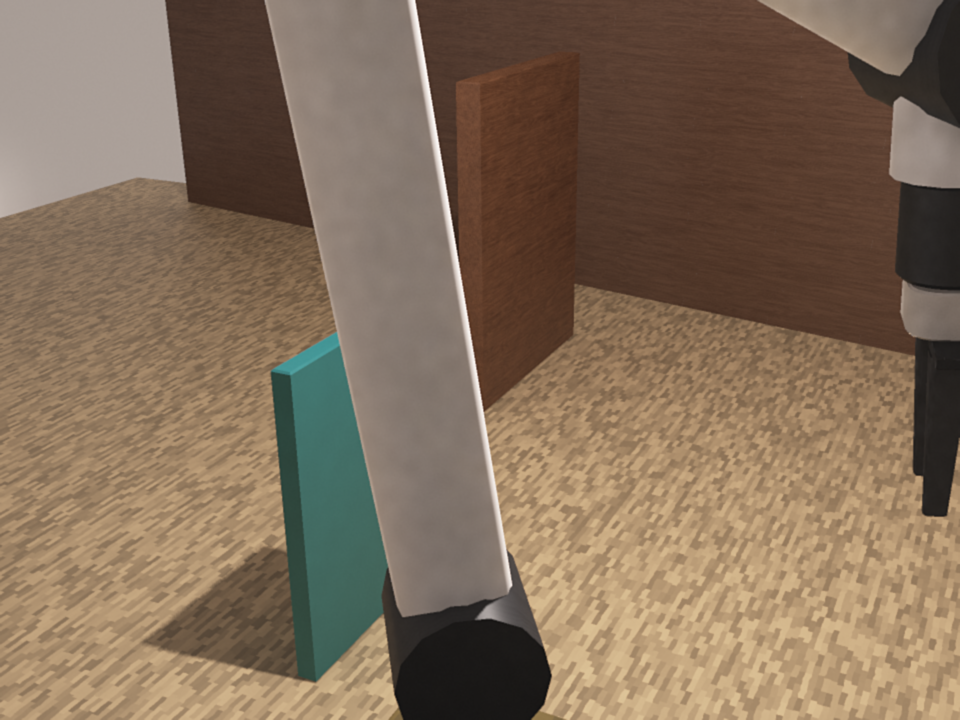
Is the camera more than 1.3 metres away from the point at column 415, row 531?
no
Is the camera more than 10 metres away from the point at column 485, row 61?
no
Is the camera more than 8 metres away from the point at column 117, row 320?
no
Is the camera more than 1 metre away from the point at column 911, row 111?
no
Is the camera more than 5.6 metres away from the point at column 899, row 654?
no
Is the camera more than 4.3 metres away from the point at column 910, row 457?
no
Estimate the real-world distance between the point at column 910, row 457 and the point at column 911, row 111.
2.76 metres
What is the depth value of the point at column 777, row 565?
2.61 metres
